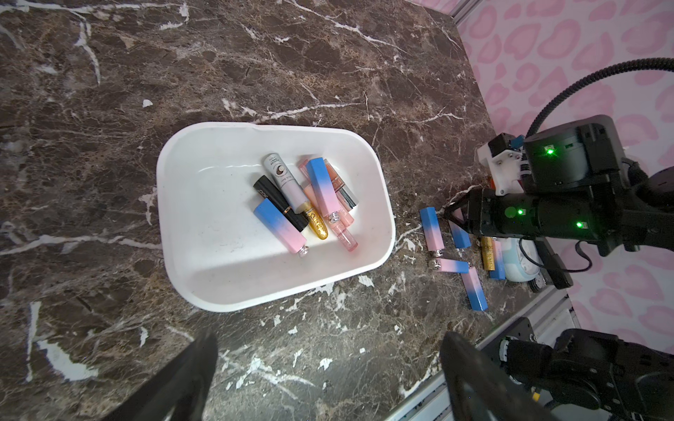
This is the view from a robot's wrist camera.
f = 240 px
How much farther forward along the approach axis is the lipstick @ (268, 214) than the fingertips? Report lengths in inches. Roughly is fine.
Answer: Roughly 7 inches ahead of the tips.
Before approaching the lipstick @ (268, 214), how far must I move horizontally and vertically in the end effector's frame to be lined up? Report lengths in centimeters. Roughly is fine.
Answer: It's 7 centimeters left and 4 centimeters down in the gripper's frame.
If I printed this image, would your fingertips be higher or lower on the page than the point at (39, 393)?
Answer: The fingertips are higher in the image.
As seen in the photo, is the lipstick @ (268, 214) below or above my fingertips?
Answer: The lipstick @ (268, 214) appears above the fingertips in the photo.
